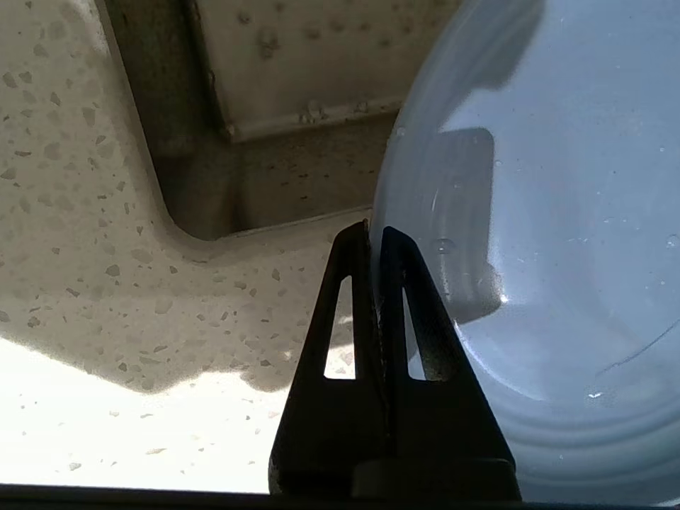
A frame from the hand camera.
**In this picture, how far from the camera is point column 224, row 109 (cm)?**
32.9 cm

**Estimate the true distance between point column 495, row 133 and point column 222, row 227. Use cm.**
8.5 cm

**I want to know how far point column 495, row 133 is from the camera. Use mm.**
132 mm

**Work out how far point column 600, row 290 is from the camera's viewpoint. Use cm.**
16.4 cm

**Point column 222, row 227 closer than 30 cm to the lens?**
yes

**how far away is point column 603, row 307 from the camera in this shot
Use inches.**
6.6 in

